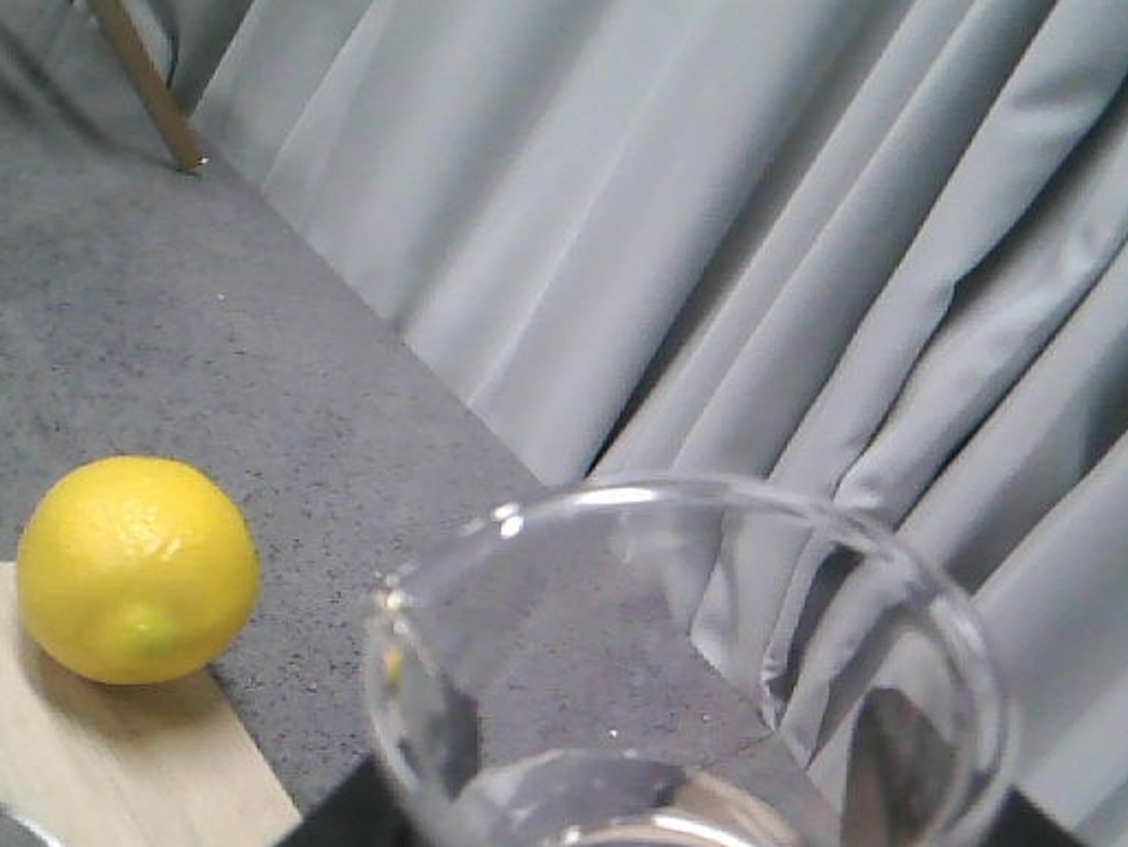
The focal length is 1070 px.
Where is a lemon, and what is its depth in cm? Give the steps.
Location: (137, 557)
Endpoints: (137, 456), (137, 683)
Span in the image = 683 - 456 = 227 px
Real span ~ 6.9 cm
Depth = focal length * real span / span in the image = 1070 * 6.9 / 227 = 32.5 cm
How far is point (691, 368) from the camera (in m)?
0.634
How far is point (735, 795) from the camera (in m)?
0.111
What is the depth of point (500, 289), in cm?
74.2
